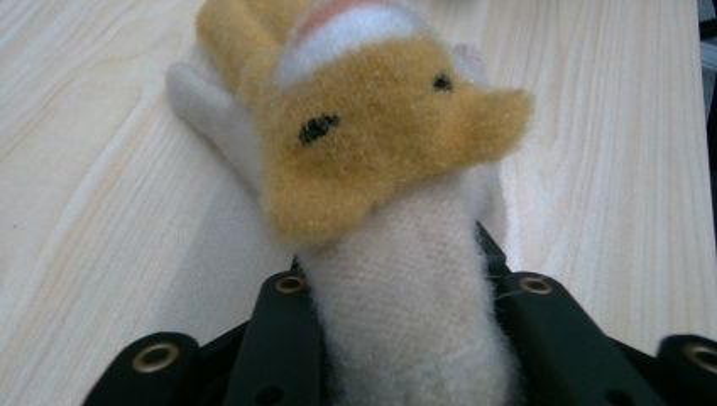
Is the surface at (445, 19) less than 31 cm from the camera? Yes.
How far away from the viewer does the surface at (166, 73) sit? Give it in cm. Around 14.4 cm.
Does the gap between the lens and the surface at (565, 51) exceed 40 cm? No.
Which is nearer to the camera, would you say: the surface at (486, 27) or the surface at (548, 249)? The surface at (548, 249).
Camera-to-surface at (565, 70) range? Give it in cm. Around 16.7 cm.
